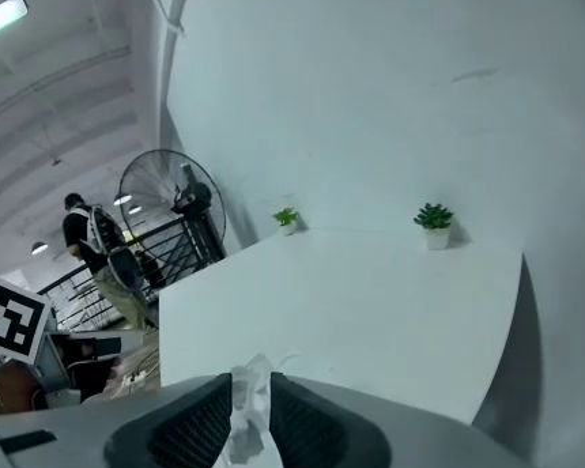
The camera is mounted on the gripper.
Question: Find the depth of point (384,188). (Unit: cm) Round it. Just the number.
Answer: 50

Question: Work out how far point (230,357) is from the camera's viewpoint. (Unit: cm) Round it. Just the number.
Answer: 25

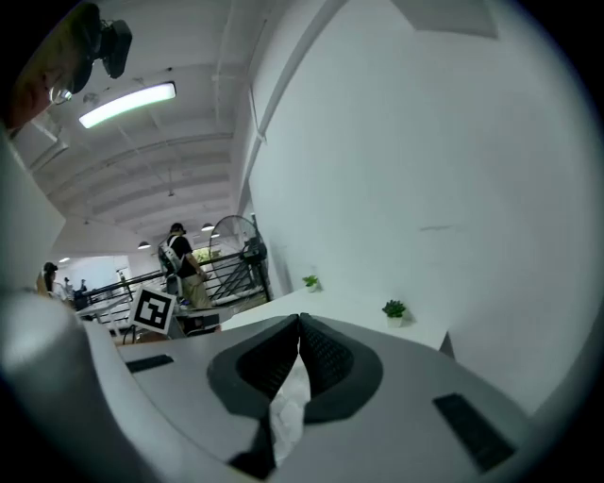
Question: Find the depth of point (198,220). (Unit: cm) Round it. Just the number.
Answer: 470

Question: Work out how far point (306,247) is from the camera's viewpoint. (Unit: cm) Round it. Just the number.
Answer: 90

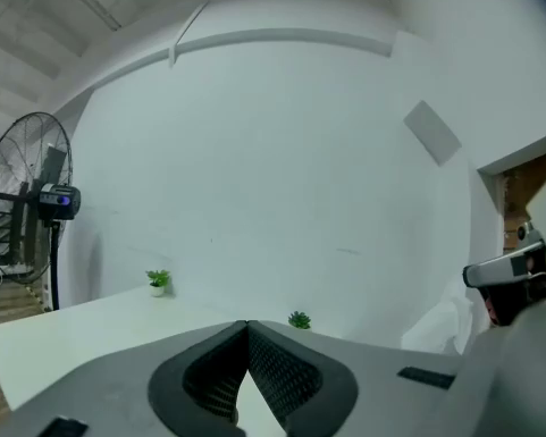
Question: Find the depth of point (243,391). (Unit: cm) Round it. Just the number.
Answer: 22

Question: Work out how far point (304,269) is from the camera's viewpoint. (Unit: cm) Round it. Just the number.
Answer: 54

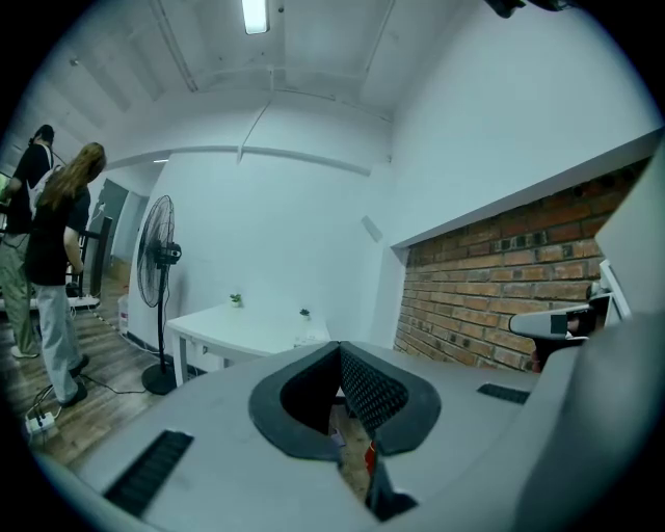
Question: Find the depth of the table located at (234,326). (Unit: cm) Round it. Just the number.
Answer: 68

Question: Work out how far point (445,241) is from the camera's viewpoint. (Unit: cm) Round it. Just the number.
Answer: 77

